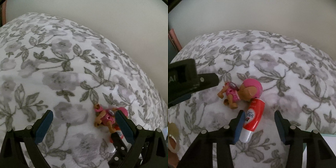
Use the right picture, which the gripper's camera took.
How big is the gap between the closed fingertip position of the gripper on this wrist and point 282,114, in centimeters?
4.3

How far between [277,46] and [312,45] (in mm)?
172

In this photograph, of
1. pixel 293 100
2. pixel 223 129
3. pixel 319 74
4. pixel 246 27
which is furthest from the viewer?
pixel 246 27

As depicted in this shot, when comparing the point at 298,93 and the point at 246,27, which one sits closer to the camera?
the point at 298,93

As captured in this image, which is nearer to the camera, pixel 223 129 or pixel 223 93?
pixel 223 129

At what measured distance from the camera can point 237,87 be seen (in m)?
0.14

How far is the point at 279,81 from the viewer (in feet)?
0.52

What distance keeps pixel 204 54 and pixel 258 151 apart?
34.8 centimetres

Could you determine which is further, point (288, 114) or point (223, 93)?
point (223, 93)

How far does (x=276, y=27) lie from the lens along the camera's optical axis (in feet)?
0.91

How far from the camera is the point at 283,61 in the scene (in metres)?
0.19

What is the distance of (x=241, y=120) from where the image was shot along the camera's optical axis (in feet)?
0.32

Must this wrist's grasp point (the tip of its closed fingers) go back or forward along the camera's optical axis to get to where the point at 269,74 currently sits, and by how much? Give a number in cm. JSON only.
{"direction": "forward", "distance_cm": 4.4}

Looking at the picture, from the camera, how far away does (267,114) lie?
12.9 cm

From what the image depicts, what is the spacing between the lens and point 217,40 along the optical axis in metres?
0.30

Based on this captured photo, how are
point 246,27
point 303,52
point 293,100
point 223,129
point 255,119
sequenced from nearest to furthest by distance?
point 223,129 < point 255,119 < point 293,100 < point 303,52 < point 246,27

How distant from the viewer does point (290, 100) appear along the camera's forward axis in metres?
0.14

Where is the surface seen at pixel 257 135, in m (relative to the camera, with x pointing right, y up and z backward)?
(0.007, -0.086, -0.112)

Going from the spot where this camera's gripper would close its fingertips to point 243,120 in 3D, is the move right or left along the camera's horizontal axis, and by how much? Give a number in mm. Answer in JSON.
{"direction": "left", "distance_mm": 25}

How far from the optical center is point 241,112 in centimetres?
10.6

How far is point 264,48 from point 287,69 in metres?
0.10

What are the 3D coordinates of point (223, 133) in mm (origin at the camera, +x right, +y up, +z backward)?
(-30, -49, -66)

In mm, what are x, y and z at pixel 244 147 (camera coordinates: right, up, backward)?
(-16, -106, -104)

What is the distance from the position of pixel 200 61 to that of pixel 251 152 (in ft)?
1.01

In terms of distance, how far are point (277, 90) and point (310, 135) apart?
0.11m

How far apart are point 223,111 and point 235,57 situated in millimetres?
147

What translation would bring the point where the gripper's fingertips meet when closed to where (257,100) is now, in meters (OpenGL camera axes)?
(-0.003, 0.022, 0.001)
